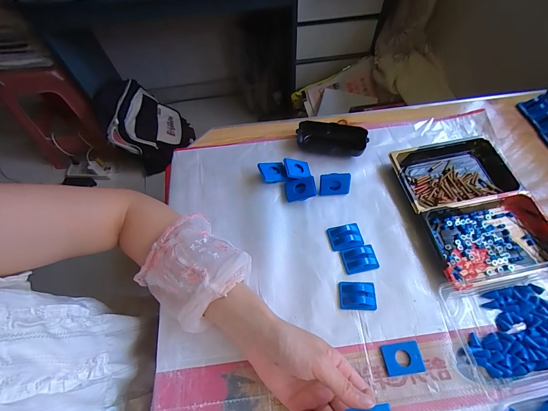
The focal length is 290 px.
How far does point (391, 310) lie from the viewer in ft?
1.152

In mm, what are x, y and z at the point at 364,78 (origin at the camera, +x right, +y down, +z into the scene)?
(361, -500, 1157)

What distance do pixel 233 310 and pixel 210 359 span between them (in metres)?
0.078

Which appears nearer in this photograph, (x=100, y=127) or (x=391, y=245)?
(x=391, y=245)

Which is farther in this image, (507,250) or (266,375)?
(507,250)

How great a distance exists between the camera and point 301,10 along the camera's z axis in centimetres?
101.4

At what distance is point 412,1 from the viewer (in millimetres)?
1022

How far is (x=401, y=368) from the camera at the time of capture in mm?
315

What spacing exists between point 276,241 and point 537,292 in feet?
1.093

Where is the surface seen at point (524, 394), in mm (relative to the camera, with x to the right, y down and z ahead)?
(263, 199, 293)

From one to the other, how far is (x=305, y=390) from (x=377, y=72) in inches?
44.20

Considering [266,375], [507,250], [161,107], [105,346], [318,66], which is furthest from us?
[161,107]

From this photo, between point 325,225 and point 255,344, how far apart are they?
0.615 ft

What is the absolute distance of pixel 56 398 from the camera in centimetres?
27.1

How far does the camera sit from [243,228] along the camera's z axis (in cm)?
42.0

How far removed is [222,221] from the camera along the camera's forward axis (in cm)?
42.7

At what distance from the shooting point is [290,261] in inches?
15.20

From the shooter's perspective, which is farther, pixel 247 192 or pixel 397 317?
pixel 247 192

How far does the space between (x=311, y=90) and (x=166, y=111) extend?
0.777m

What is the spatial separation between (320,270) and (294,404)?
0.504ft

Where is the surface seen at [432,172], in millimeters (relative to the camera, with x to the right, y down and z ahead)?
(248, -51, 452)

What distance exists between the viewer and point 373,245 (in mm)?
394

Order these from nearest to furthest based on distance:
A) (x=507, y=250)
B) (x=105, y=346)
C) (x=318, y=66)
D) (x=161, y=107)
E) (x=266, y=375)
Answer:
(x=266, y=375), (x=105, y=346), (x=507, y=250), (x=318, y=66), (x=161, y=107)
